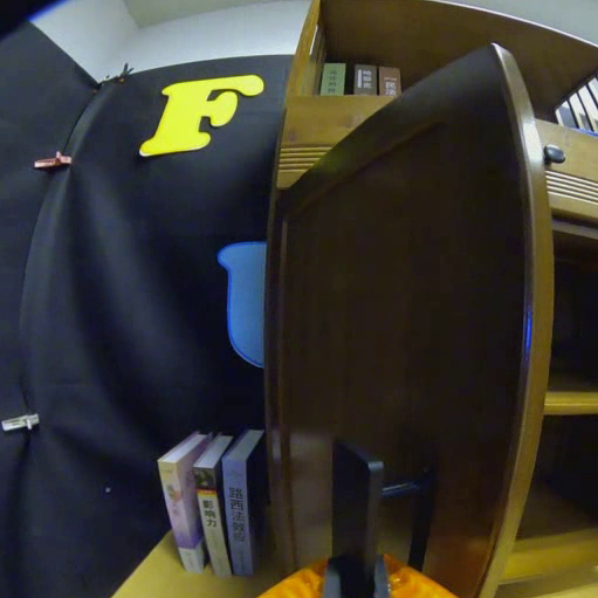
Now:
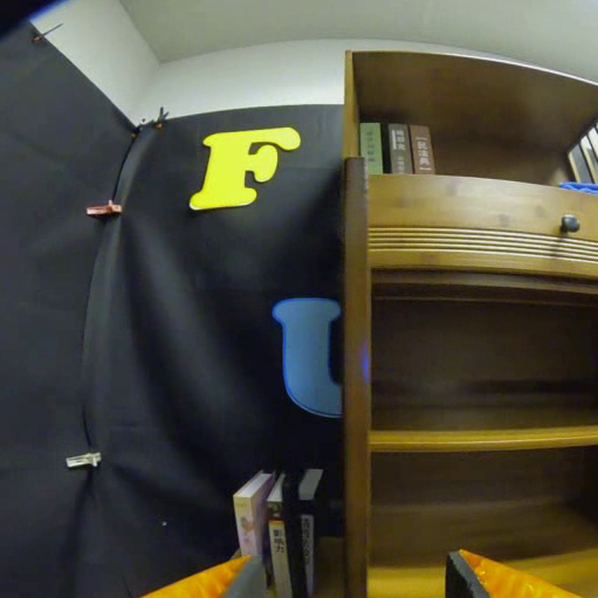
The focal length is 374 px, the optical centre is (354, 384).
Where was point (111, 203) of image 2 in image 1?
[60, 154]
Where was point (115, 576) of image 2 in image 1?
[61, 551]
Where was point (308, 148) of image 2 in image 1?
[271, 93]
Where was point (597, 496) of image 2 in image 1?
[570, 472]
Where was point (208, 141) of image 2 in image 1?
[168, 90]
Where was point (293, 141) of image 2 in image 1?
[255, 87]
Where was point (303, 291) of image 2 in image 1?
[250, 235]
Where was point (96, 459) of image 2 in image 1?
[33, 421]
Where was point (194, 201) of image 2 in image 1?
[145, 148]
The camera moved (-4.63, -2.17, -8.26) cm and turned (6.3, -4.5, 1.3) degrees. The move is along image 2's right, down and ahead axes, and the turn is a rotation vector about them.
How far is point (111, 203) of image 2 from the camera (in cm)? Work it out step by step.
Match in image 1: (60, 154)
Lens distortion: too large to triangulate
Depth by eye ~ 76.7 cm
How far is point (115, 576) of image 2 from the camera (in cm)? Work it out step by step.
Match in image 1: (61, 551)
Lens distortion: too large to triangulate
Depth by eye ~ 76.1 cm
